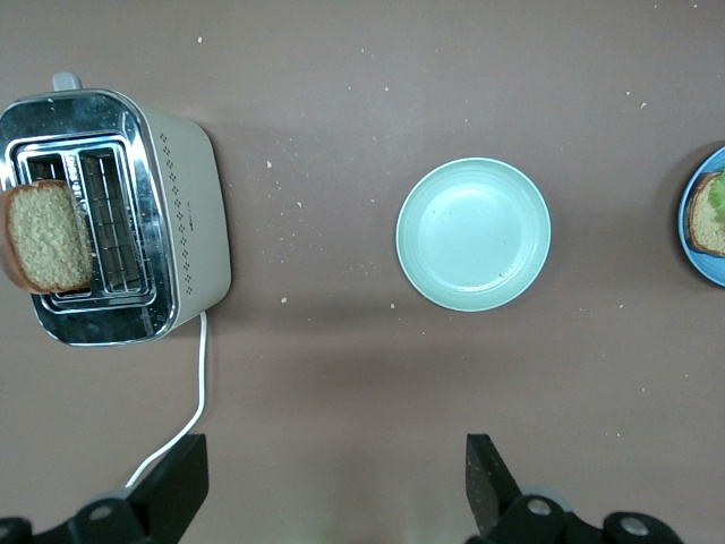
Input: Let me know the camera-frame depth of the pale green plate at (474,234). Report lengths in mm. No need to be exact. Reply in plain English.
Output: That's 581 millimeters.
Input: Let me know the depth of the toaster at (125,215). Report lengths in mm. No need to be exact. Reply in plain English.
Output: That's 434 millimeters.
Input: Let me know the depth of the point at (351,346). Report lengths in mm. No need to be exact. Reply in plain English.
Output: That's 622 millimeters.
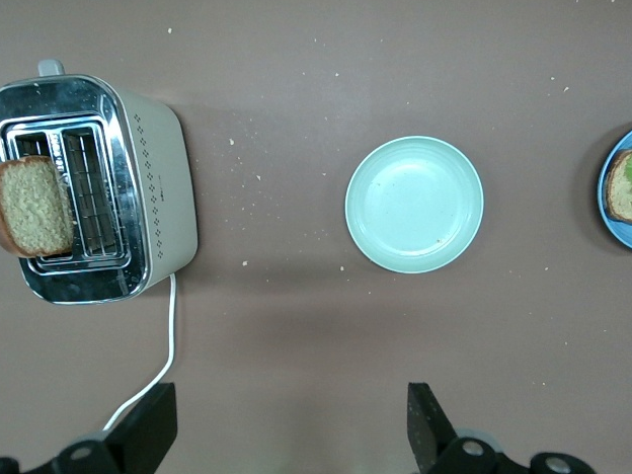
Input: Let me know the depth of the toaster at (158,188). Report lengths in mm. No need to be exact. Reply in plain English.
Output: That's 468 millimeters.
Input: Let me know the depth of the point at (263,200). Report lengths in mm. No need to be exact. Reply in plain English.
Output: That's 597 millimeters.
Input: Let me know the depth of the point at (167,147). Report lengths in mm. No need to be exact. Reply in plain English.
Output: That's 512 millimeters.
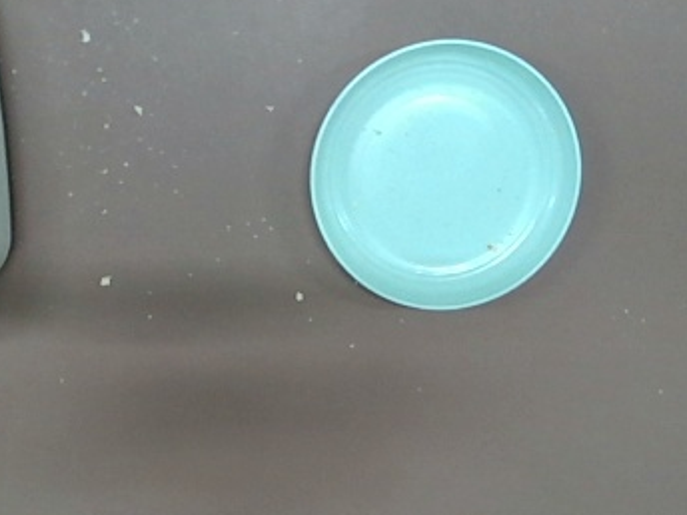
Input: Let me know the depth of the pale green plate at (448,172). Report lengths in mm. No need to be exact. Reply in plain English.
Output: That's 591 millimeters.
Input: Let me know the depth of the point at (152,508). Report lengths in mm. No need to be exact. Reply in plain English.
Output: That's 630 millimeters.
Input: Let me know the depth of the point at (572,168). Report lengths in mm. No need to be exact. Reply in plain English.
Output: That's 582 millimeters.
